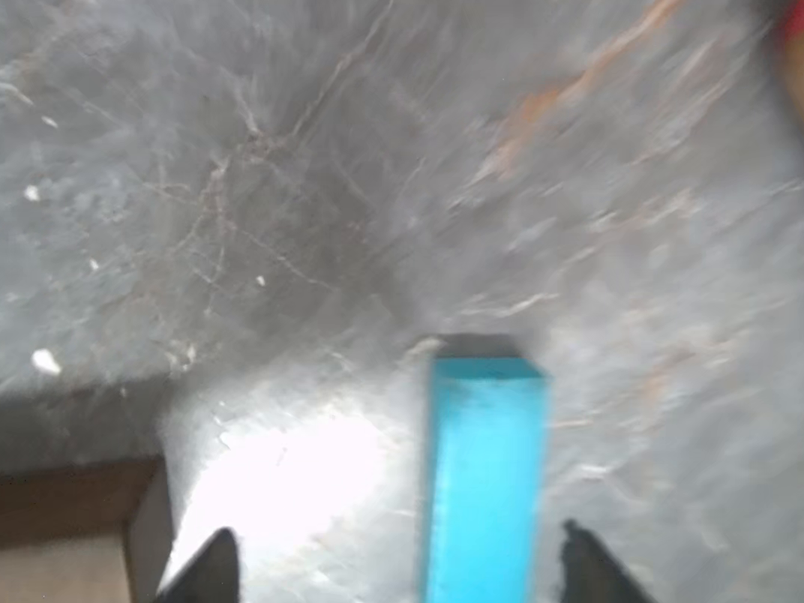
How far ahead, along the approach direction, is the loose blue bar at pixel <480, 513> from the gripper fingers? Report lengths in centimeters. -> 3.2
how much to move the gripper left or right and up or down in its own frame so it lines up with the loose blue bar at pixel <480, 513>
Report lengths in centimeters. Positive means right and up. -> (1.8, -3.1)
